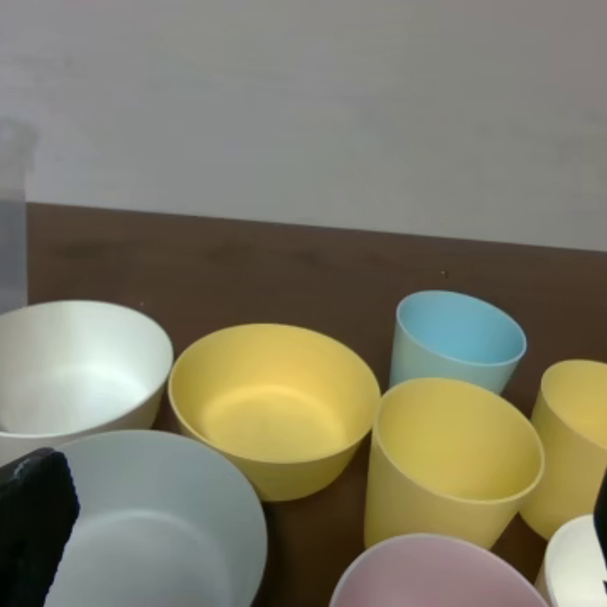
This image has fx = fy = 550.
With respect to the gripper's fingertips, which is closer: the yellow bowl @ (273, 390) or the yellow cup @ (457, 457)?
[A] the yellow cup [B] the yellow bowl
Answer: [A] the yellow cup
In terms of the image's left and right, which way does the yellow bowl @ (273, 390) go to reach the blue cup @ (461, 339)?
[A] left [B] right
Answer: [B] right
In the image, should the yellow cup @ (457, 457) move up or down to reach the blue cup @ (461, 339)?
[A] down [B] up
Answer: [B] up
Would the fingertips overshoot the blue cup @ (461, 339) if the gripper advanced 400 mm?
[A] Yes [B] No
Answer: [A] Yes
